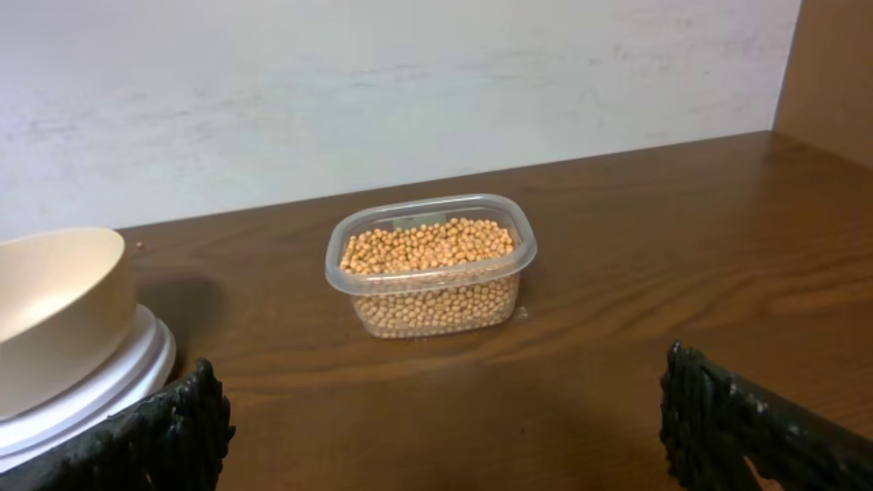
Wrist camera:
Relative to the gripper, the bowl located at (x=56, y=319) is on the left.
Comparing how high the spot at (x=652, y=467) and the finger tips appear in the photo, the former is lower.
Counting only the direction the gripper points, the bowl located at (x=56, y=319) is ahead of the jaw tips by 14.5 cm.
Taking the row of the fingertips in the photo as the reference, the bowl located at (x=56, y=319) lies above it.
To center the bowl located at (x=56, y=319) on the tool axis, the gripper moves 22.5 cm to the left and 7.9 cm down.
